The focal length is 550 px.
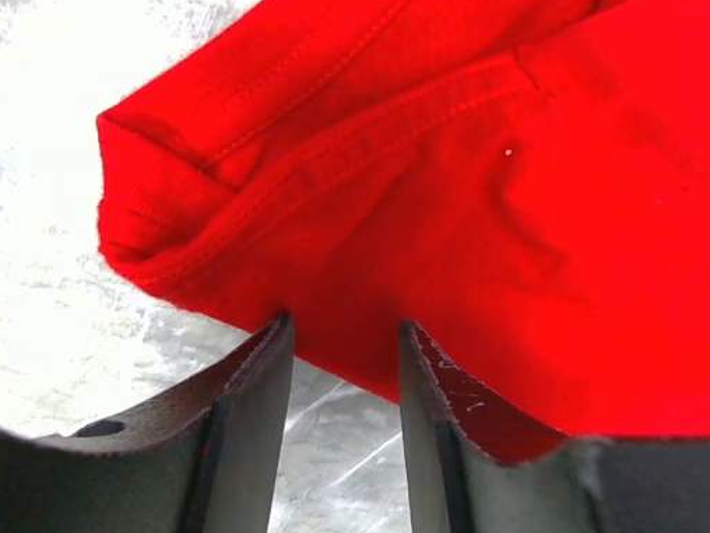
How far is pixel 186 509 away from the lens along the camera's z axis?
0.223 feet

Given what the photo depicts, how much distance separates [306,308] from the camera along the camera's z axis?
150mm

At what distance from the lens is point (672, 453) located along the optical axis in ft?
0.106

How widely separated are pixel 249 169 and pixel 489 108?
2.38 inches

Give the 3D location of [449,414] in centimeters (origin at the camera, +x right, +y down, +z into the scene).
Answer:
(1.4, 2.2, 8.2)

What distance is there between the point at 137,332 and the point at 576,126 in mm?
126

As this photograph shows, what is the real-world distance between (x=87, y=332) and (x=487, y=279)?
0.109 m

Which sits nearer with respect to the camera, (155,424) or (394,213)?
(155,424)

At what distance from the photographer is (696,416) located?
179 mm

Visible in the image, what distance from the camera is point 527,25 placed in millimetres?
127

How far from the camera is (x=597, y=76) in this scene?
0.433ft

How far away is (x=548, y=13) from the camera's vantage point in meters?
0.126

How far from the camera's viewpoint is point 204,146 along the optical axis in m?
0.128

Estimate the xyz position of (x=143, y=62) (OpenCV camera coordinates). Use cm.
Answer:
(-4.6, -4.5, 12.0)

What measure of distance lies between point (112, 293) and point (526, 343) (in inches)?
4.59

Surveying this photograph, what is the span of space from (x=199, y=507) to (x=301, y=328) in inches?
3.18

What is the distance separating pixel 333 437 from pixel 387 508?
0.040 meters

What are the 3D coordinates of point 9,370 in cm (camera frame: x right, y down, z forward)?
(-9.2, 2.8, 14.6)

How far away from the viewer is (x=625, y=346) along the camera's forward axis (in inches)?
6.57

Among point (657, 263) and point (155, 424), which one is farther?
point (657, 263)

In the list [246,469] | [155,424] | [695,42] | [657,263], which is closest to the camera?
[155,424]

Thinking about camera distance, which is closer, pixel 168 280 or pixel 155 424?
pixel 155 424

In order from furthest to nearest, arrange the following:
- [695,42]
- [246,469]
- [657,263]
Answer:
[657,263] → [695,42] → [246,469]
